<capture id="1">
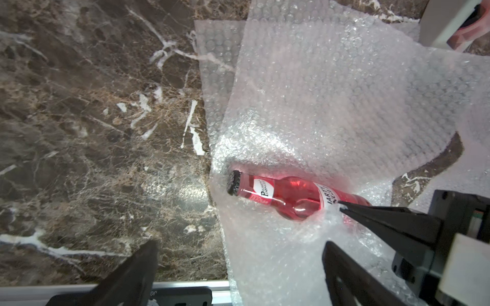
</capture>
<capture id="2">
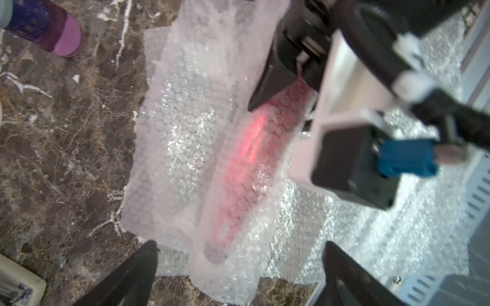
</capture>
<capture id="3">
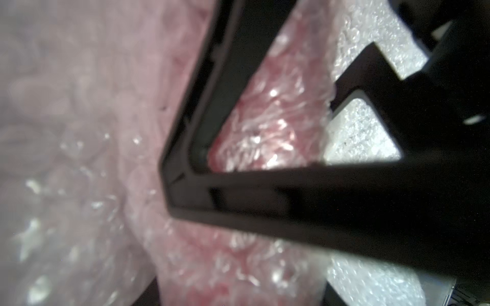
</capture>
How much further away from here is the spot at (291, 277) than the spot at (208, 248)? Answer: ~2.2 cm
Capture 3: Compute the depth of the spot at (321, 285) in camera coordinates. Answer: ~6.4 cm
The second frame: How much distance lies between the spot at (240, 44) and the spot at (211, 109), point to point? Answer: ~8.7 cm
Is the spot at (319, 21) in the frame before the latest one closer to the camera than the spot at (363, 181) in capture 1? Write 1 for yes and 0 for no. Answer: 1
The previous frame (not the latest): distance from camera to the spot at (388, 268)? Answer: ~22.0 cm
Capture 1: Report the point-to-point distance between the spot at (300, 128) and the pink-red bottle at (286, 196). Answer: ~9.1 cm
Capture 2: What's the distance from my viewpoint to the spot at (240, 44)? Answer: ~22.1 cm
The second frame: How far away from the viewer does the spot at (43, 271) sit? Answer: ~24.4 cm
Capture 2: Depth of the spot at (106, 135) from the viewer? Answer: ~23.3 cm
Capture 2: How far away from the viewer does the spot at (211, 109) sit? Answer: ~22.5 cm
